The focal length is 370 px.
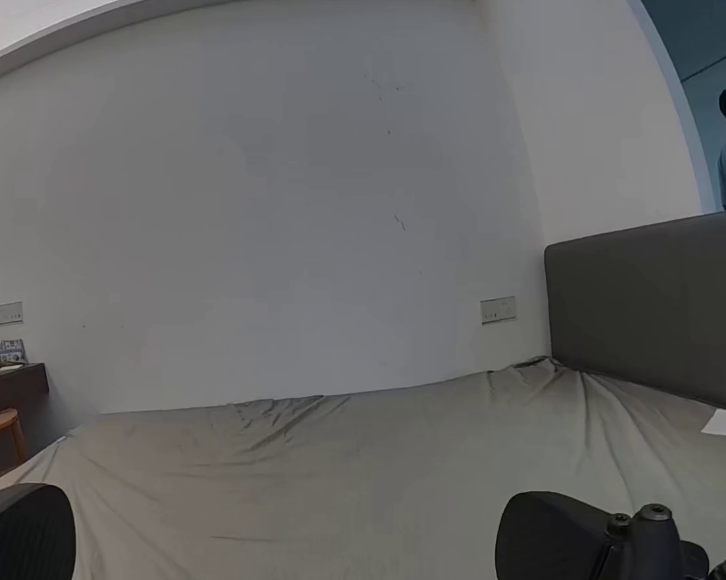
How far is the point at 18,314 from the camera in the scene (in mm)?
1184

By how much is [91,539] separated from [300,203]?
128.0 cm

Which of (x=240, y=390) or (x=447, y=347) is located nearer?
(x=240, y=390)

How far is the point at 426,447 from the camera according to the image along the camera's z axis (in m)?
0.888

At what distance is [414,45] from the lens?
5.010 ft

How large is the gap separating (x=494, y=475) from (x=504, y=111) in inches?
61.13

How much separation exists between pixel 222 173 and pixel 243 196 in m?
0.131

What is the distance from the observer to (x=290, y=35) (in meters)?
1.428

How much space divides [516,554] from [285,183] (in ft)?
4.791

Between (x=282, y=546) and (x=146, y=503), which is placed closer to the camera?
(x=282, y=546)

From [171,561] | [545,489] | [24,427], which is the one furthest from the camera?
[24,427]

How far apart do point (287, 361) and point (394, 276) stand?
1.749 feet

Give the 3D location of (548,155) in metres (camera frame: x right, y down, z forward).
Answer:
(0.824, -0.576, 1.462)

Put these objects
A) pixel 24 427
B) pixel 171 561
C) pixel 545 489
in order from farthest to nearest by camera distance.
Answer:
pixel 24 427, pixel 545 489, pixel 171 561

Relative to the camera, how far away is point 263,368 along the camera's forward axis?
138.5 centimetres

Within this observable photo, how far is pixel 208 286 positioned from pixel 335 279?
49.4 cm

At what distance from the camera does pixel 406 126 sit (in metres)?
1.503

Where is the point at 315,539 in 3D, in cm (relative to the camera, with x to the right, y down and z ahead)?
(-6.4, 42.4, 54.1)

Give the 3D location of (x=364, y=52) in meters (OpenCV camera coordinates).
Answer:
(0.051, -1.069, 1.484)

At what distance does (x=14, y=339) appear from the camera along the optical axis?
117.5 centimetres

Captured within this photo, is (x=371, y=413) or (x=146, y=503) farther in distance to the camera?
(x=371, y=413)

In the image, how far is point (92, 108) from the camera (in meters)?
1.259

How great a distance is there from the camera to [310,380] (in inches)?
55.75
